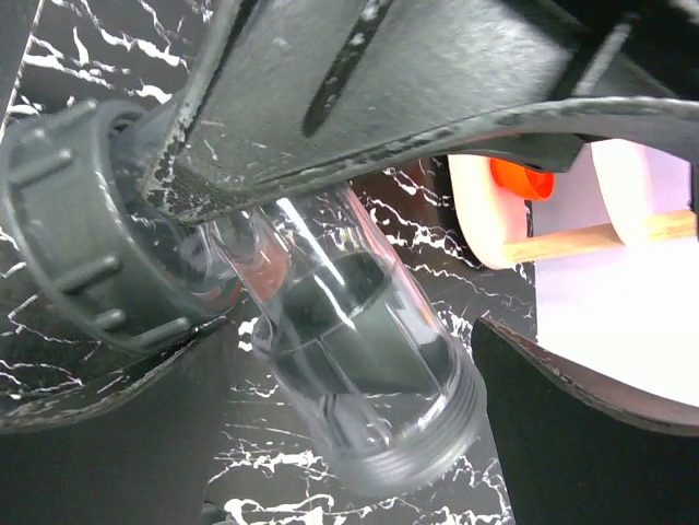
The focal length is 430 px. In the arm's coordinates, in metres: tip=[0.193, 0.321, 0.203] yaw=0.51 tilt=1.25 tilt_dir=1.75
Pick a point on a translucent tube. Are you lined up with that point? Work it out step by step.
Translucent tube: at (350, 329)
Going straight down, the gripper lands at: (151, 347)
Error right in the picture ≈ -0.031 m (measured in the arm's xy plane; from this camera angle, the point appears right of the landing spot)
Error up in the picture ≈ -0.007 m (measured in the arm's xy plane; from this camera angle, the point appears above the landing spot)
Picture right, in the arm's axes = (cos(yaw), sin(yaw)) = (cos(0.51), sin(0.51)) = (0.873, 0.488)
Picture up, in the arm's axes = (-sin(yaw), cos(yaw)) = (-0.488, 0.873)
Move = error right · picture right + error up · picture up = -0.031 · (0.873, 0.488) + (-0.007) · (-0.488, 0.873) = (-0.024, -0.021) m
New position = tip + move = (0.193, 0.321) + (-0.024, -0.021) = (0.169, 0.300) m
Length of the move = √((-0.024)² + (-0.021)²) = 0.032 m
Lined up (within 0.02 m)? 0.032 ≥ 0.02, so no
